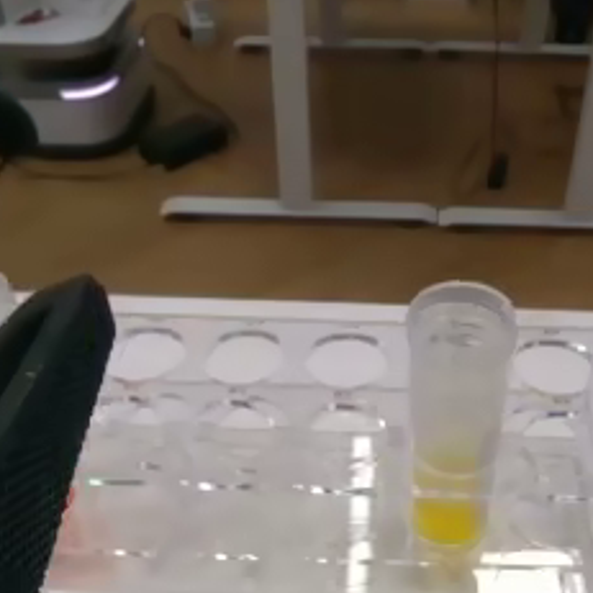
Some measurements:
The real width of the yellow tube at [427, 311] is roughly 1 inch.
